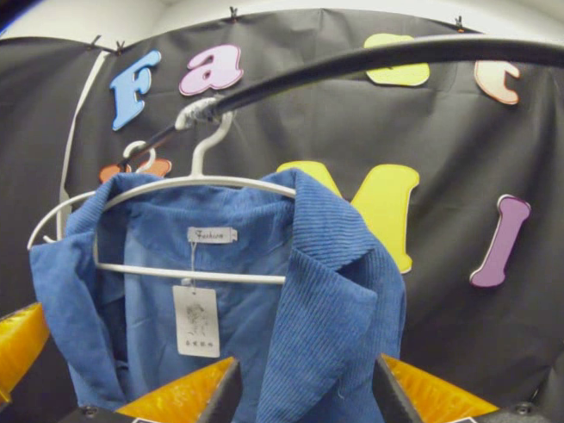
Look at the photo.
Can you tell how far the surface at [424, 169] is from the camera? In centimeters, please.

62.1

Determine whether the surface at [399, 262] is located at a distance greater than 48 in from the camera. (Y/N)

N.

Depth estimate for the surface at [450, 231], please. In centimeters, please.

59.0

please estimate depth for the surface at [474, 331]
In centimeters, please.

56.7

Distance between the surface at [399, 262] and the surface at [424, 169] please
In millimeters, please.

273

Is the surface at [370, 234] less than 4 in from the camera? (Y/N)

N.

